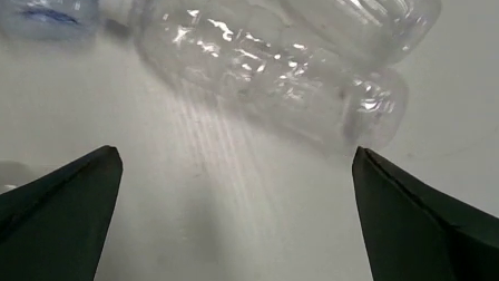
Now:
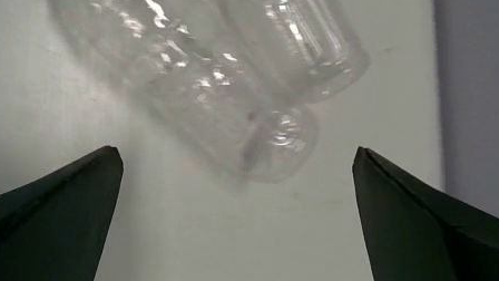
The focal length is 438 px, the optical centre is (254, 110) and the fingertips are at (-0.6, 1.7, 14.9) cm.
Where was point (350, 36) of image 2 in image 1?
out of view
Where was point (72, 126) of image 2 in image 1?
[187, 149]
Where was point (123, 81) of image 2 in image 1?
[216, 99]
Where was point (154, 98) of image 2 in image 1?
[247, 104]
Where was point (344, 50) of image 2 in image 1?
[409, 1]
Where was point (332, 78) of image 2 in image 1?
[408, 32]
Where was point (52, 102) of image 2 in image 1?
[165, 133]
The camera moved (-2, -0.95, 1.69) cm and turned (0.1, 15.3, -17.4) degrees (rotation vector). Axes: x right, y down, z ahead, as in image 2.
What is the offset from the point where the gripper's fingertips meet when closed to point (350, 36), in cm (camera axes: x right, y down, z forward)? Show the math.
In image 1: out of view, so can't triangulate
Depth: about 31.2 cm
Right of the camera = (x - centre x) * depth / focal length = (350 - 254) * 31.2 / 438 = 6.8 cm
Down from the camera = (y - centre y) * depth / focal length = (36 - 110) * 31.2 / 438 = -5.3 cm
Offset = (right, down, depth) - fingertips = (6.8, -5.3, 31.2) - (-0.6, 1.7, 14.9) = (7.4, -7.0, 16.3) cm
Is that point where the fingertips would close? no
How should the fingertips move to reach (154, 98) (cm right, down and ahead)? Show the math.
In image 1: (247, 104)
Lens distortion: small
With the camera's turn undone = (247, 104) rotated by (-0.1, -15.3, 17.4) degrees = (131, 84)
Disparity in x = 131 - 154 = -23 px
Pixels from centre = 131 - 254 = -123 px
Depth = (focal length * move right - pixels from centre * move ahead) / disparity = (438 * (-2) - (-123) * 1.69) / (-23) = (-876 - (-207.87)) / (-23) = -668.13 / (-23) = 29.0 cm
Right of the camera = (x - centre x) * depth / focal length = (154 - 254) * 29.0 / 438 = -6.6 cm
Down from the camera = (y - centre y) * depth / focal length = (98 - 110) * 29.0 / 438 = -0.8 cm
Offset = (right, down, depth) - fingertips = (-6.6, -0.8, 29.0) - (-0.6, 1.7, 14.9) = (-6.0, -2.5, 14.1) cm
Is that point where the fingertips would close? no
